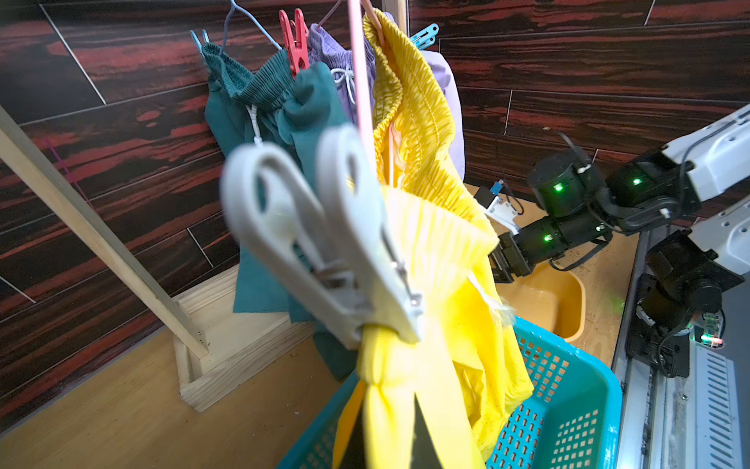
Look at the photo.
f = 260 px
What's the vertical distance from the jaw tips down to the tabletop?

33.3 centimetres

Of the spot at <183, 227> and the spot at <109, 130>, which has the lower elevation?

the spot at <183, 227>

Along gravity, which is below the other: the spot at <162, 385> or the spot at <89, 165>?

the spot at <162, 385>

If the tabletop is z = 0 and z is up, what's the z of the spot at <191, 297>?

4.0 centimetres

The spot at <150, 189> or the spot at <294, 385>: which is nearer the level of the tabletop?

the spot at <294, 385>

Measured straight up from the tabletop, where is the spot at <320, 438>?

10.9 centimetres

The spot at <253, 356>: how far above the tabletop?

3.7 centimetres

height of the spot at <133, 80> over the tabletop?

39.4 centimetres

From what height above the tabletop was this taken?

43.2 centimetres

